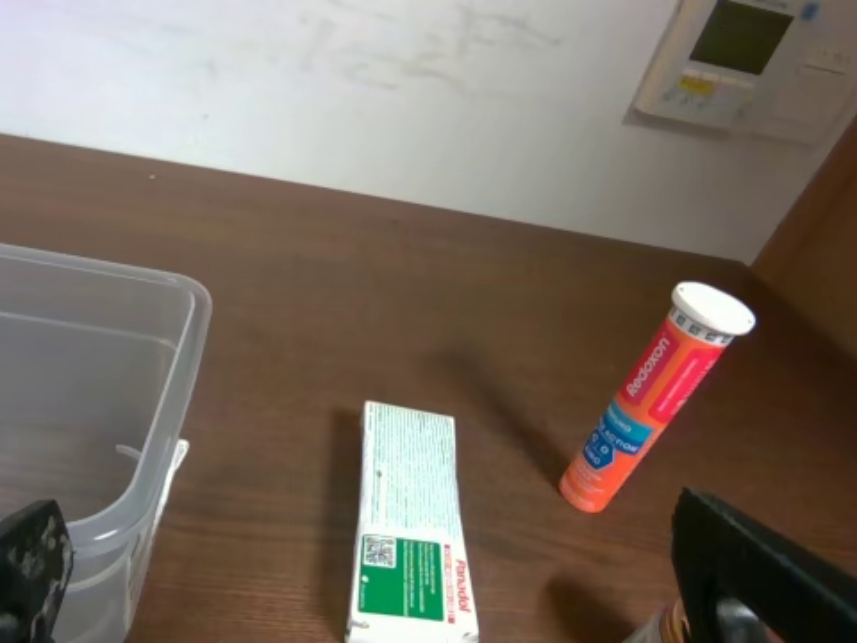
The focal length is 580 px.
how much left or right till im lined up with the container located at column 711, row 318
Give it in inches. Right by 6.1 inches
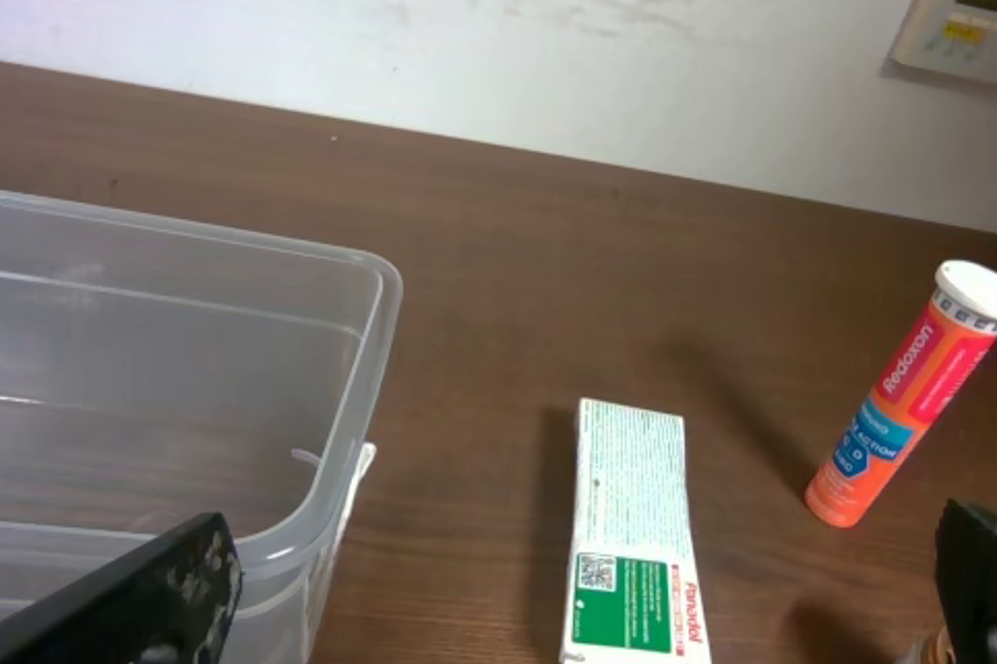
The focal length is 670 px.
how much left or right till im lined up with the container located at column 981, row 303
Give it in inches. Right by 6.1 inches
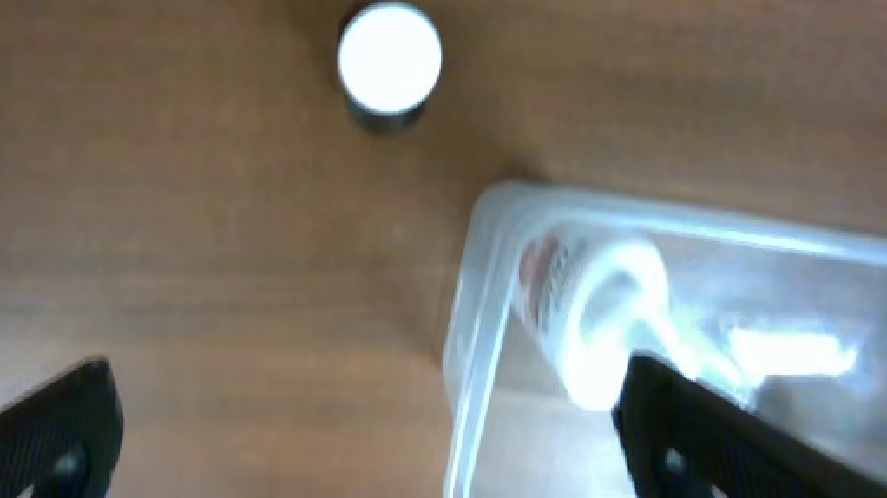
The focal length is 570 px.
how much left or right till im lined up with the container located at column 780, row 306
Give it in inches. Right by 8.4 inches
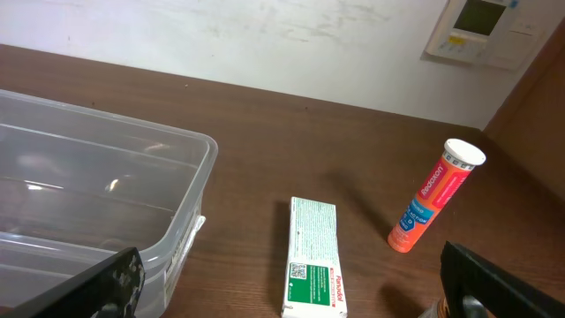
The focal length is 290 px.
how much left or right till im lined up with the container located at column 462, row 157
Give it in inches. Right by 6.1 inches
